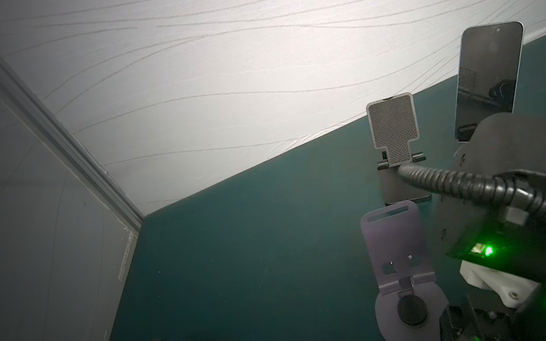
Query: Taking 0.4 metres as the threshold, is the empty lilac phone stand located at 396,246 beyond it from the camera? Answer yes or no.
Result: no
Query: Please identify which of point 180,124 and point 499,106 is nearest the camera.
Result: point 499,106
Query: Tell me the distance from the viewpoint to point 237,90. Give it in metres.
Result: 0.629
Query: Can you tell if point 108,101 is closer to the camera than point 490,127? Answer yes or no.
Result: no
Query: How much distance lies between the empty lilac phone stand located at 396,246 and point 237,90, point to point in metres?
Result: 0.454
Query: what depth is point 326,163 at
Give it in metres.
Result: 0.595
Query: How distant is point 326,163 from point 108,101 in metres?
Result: 0.428
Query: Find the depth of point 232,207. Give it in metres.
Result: 0.617
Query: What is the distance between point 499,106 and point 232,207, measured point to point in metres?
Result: 0.484
